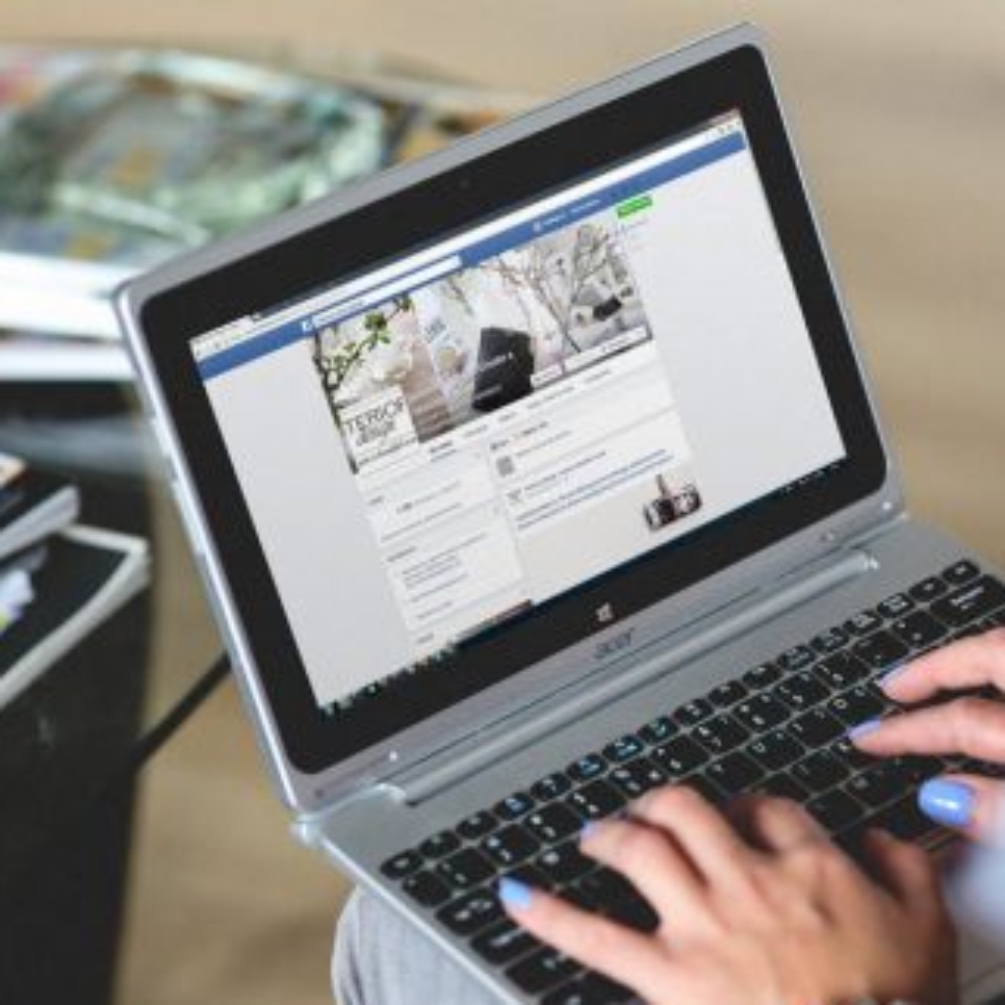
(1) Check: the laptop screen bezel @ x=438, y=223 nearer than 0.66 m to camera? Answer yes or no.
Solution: No
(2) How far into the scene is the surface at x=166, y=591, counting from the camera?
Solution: 1.55 m
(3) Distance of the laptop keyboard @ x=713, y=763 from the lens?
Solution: 1.39 m
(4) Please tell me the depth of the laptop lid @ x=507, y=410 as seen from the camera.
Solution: 1.40 m
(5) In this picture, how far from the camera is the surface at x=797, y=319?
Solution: 1.45 m
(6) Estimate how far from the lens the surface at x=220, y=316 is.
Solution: 1.34 m
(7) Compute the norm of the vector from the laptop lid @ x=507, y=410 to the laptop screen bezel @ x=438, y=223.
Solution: 0.07 m
